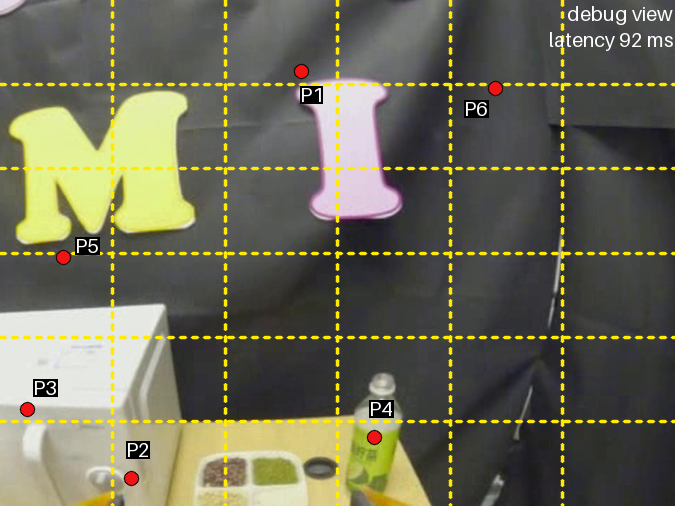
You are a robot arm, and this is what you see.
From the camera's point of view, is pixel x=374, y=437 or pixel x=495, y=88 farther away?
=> pixel x=495, y=88
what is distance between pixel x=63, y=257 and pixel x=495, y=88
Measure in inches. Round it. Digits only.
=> 37
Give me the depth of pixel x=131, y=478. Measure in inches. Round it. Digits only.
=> 15
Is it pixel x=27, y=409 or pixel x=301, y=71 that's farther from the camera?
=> pixel x=301, y=71
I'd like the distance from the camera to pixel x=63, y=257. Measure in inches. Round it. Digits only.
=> 29
